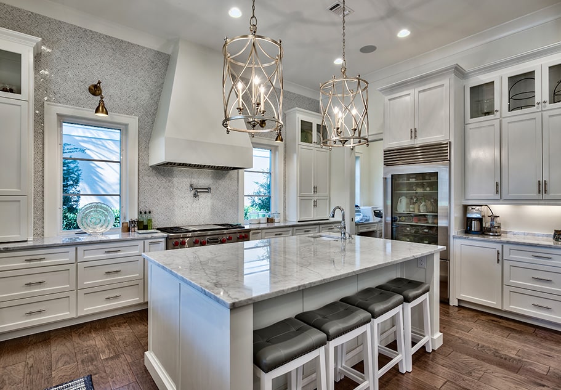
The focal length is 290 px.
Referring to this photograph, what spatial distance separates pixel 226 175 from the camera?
4.57 m

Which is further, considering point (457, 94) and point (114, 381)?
point (457, 94)

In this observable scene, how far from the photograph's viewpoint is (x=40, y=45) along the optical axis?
3.17 m

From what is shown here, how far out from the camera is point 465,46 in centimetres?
395

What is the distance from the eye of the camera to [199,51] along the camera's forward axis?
396 centimetres

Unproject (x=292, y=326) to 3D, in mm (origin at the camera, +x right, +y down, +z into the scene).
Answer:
(66, 748, 1652)

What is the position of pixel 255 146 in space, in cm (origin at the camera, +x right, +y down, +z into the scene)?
(-43, -84, 506)

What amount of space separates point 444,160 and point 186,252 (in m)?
3.28

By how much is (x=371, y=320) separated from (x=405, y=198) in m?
2.76

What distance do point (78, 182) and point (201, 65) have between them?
216cm

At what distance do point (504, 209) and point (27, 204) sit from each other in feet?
17.9

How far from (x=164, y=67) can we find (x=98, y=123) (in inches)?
45.7

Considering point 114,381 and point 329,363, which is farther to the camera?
point 114,381

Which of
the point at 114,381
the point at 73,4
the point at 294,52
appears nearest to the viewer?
the point at 114,381

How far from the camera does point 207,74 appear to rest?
13.1ft

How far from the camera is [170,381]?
75.3 inches

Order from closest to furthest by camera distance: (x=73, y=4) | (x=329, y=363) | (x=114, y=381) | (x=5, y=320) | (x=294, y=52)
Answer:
(x=329, y=363)
(x=114, y=381)
(x=5, y=320)
(x=73, y=4)
(x=294, y=52)

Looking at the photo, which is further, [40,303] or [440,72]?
[440,72]

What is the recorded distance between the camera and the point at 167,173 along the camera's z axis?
4.01m

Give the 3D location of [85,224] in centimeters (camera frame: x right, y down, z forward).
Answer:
(-223, 34, 333)

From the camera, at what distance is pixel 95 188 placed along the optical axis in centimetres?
363

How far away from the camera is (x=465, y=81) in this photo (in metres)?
3.77

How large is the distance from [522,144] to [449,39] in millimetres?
1702
